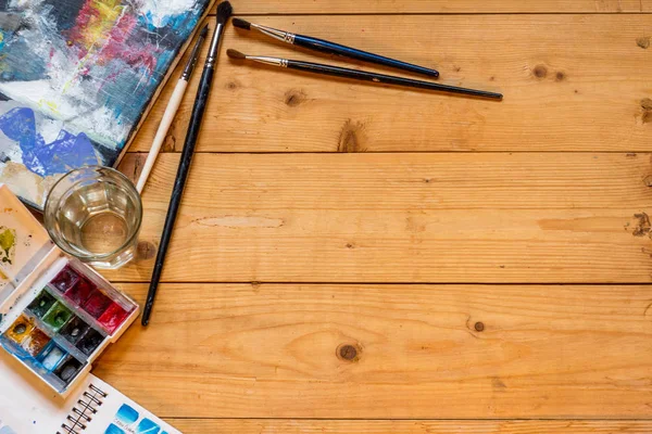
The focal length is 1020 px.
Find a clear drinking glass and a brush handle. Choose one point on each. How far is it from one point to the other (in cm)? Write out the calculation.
Clear drinking glass: at (95, 216), depth ≈ 73.0 cm
Brush handle: at (178, 184), depth ≈ 72.8 cm
Gap across the image ≈ 6.4 cm
Depth gap = 73.0 - 72.8 = 0.2 cm
Straight-line distance = √(gap across the image² + depth gap²) = √(6.4² + 0.2²) = 6.4 cm
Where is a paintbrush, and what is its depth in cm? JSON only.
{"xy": [361, 75], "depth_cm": 75.3}
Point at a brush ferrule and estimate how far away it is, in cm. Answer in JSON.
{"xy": [192, 60], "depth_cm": 75.0}
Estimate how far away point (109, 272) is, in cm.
72.2
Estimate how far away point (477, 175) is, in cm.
74.0
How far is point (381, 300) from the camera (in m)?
0.72
